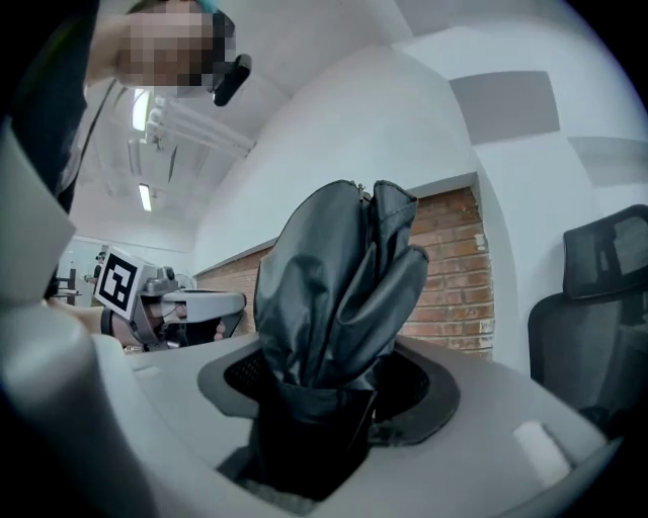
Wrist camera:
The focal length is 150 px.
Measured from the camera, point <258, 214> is 1.11 m away.
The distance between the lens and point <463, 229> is 0.45 m.
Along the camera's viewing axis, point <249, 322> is 1.27 m out.
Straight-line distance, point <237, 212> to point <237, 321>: 1.09 m.
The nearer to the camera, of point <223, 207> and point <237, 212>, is point <237, 212>.
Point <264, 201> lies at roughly 1.08 m from the camera.
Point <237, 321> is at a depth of 1.21 m.
